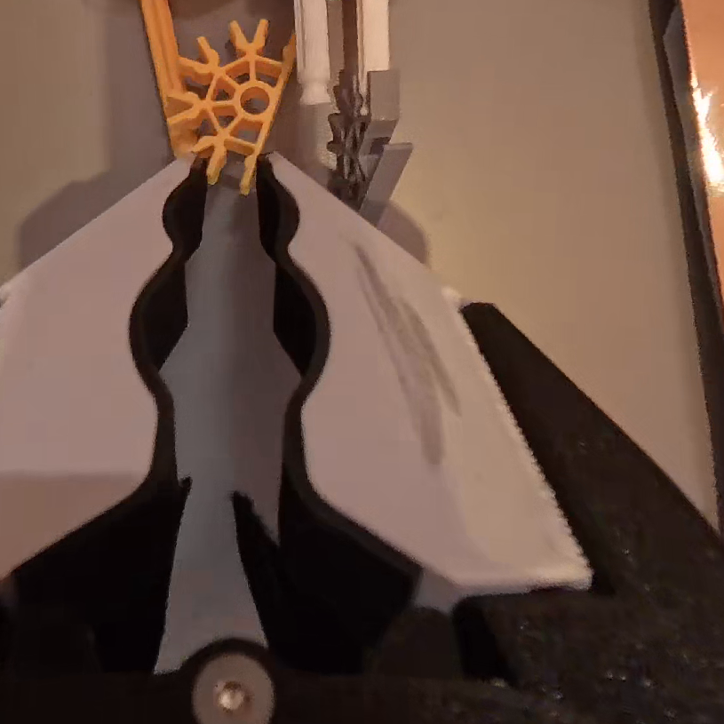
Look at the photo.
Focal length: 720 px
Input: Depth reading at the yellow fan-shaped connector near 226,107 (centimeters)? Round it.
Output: 14 cm.
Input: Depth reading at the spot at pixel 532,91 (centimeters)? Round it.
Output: 16 cm.
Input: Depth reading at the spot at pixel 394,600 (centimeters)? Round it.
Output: 7 cm.
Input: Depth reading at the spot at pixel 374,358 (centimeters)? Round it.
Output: 9 cm.
